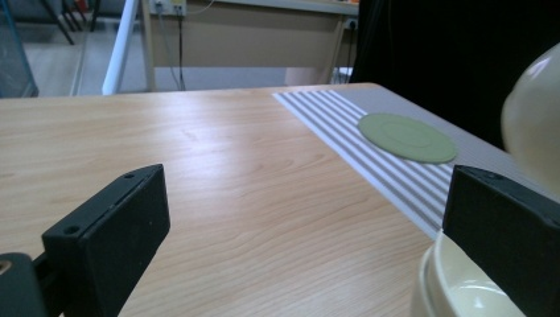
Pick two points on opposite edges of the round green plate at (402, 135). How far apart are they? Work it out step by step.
Real span ≈ 15.9 cm
Edges: (358, 123), (455, 152)
Span in pixels = √((455 − 358)² + (152 − 123)²) = 101 px
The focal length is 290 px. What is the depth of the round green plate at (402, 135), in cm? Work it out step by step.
Depth = focal length × real span / span in pixels = 290 × 15.9 / 101 = 45.7 cm
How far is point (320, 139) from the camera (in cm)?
43.7
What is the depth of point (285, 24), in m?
1.72
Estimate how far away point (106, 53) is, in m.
2.56
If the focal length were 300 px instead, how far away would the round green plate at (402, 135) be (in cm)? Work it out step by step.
Depth = focal length × real span / span in pixels = 300 × 15.9 / 101 = 47.2 cm
